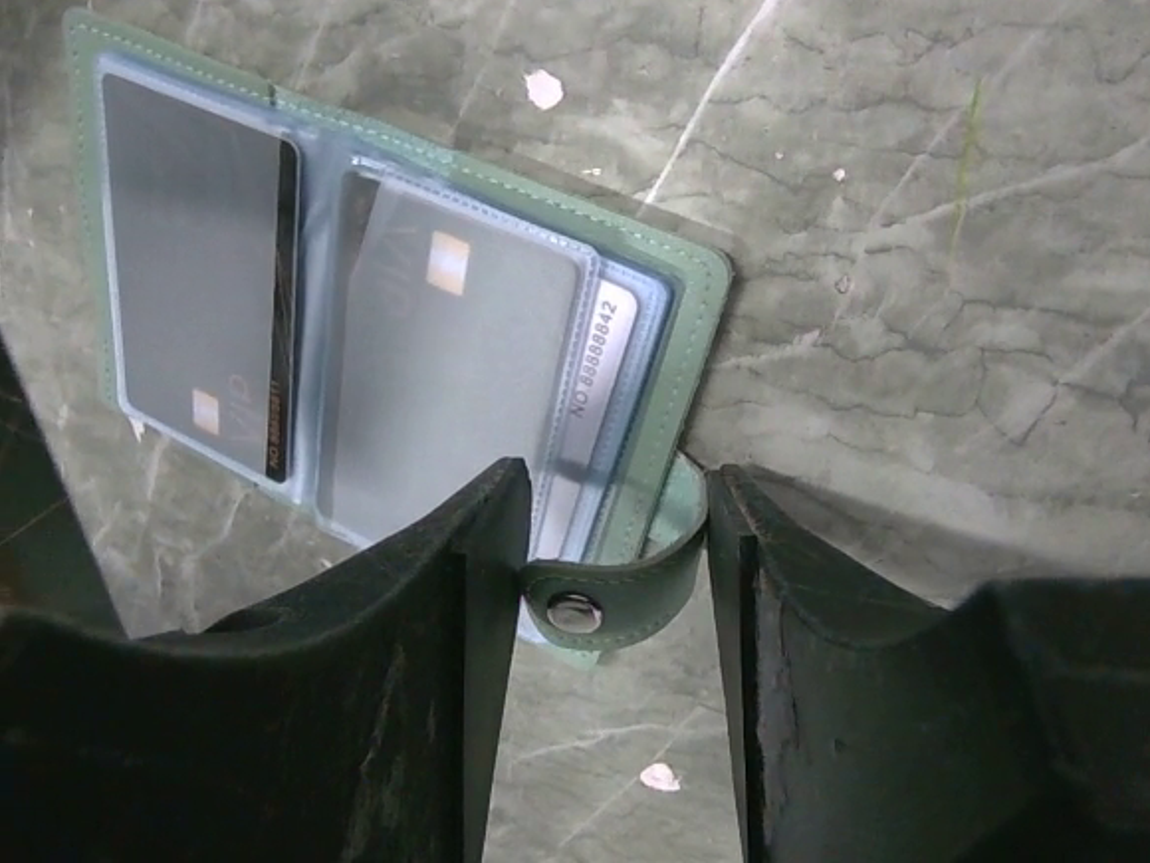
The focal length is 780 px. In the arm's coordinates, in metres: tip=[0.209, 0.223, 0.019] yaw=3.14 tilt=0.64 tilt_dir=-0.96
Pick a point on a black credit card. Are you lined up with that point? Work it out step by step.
Black credit card: at (203, 183)
Going straight down, the gripper lands at: (638, 462)
Offset right in the picture ≈ -0.105 m
Offset up in the picture ≈ 0.048 m
Picture right, in the arm's axes = (cos(yaw), sin(yaw)) = (cos(3.14), sin(3.14)) = (-1.000, 0.002)
Picture up, in the arm's axes = (-sin(yaw), cos(yaw)) = (-0.002, -1.000)
Move = offset right · picture right + offset up · picture up = -0.105 · (-1.000, 0.002) + 0.048 · (-0.002, -1.000) = (0.105, -0.048) m
Goal = tip + move = (0.209, 0.223) + (0.105, -0.048) = (0.314, 0.175) m
Length of the move = √(0.105² + (-0.048)²) = 0.115 m
Lined up (within 0.02 m)? 0.115 ≥ 0.02, so no
